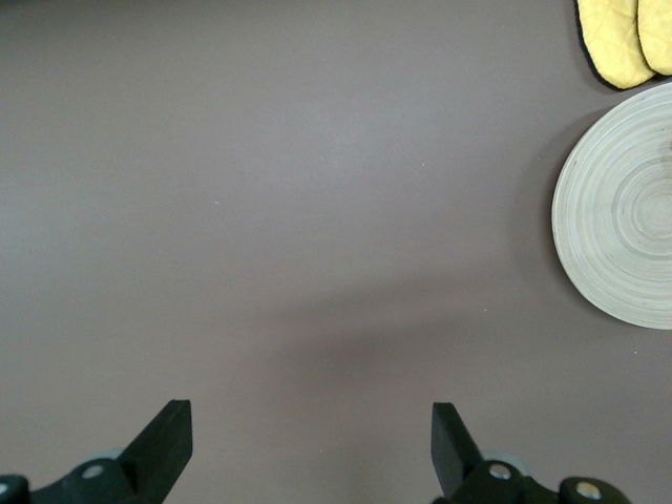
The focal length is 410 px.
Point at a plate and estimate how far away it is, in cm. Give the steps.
Pixel: (612, 198)
Endpoints: (612, 110), (612, 314)
Size in the image = 314 - 110 = 204 px
Real size ≈ 25.3 cm
Distance = focal length × real size / size in the image = 410 × 25.3 / 204 = 50.8 cm
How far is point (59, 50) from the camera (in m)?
0.54
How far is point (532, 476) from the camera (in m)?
0.58
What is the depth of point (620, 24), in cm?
47.4
